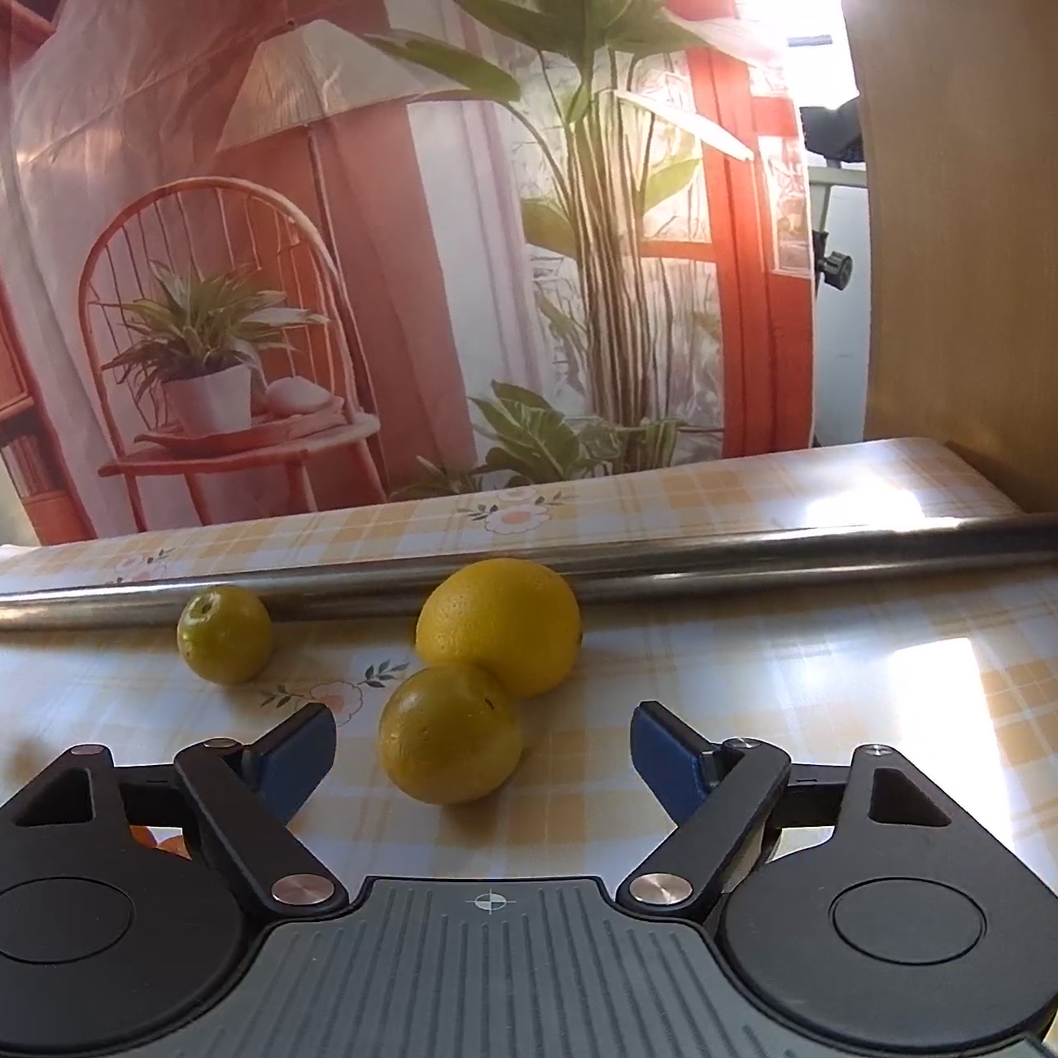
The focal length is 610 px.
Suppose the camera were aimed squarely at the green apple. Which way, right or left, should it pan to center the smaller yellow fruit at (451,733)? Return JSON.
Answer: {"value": "right"}
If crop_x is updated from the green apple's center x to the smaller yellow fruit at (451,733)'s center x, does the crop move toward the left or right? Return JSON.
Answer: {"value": "right"}
